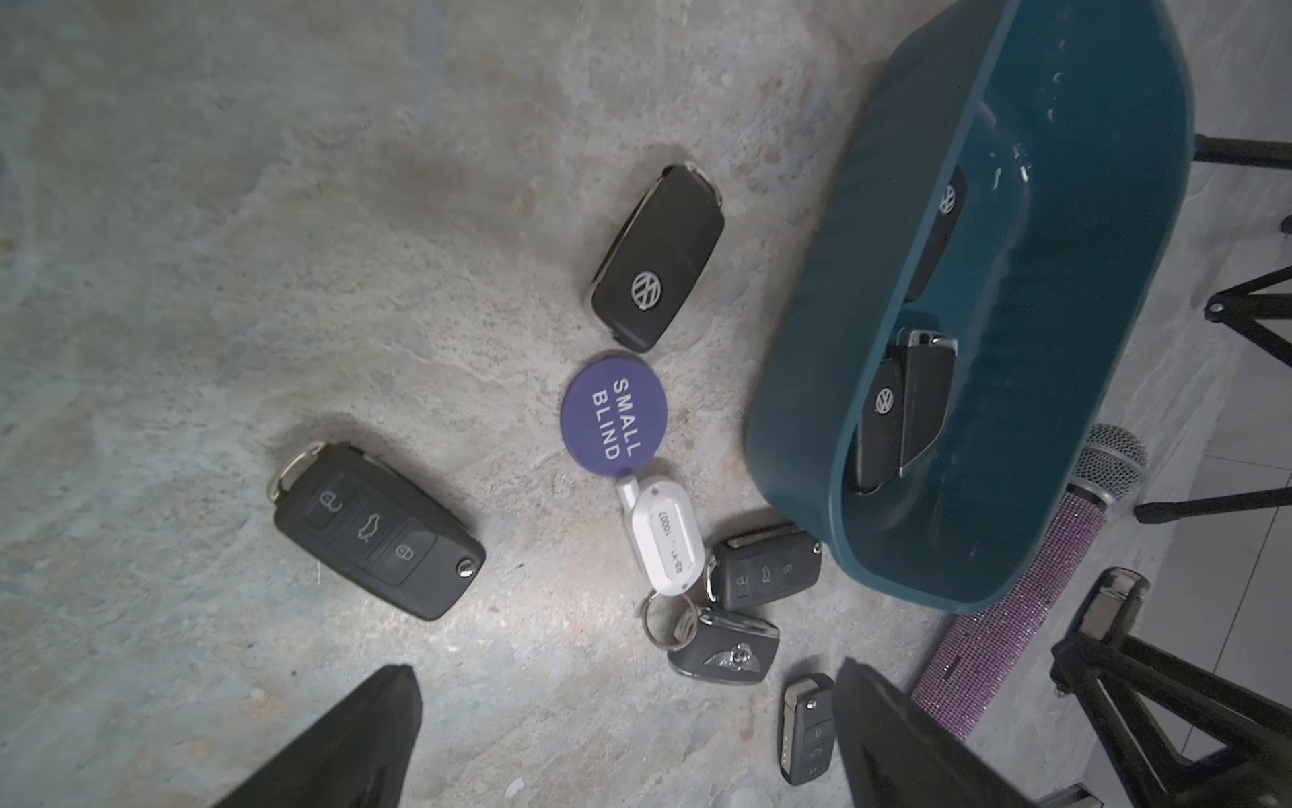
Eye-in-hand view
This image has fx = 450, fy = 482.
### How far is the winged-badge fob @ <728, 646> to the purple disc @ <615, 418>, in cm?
12.0 cm.

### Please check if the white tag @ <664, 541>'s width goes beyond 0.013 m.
Yep.

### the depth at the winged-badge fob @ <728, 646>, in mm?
217 mm.

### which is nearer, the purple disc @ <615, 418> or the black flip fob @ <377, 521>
The black flip fob.

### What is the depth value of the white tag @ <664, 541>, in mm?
196 mm.

